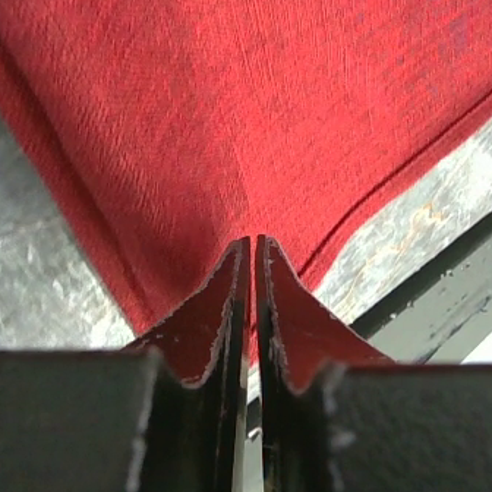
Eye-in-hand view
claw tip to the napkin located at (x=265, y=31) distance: 6 centimetres
